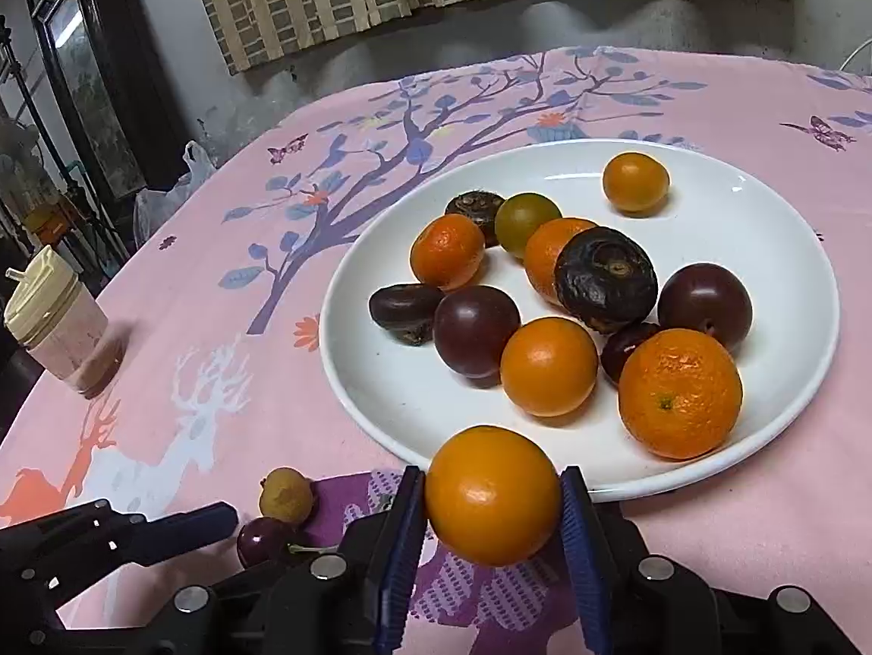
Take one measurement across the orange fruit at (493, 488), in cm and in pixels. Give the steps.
Physical size: about 3.6 cm
Opposite edges: (493, 426), (493, 567)
Size in pixels = 567 - 426 = 141 px
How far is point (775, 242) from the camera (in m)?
0.21
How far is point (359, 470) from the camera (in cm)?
19.6
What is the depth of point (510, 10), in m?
0.83
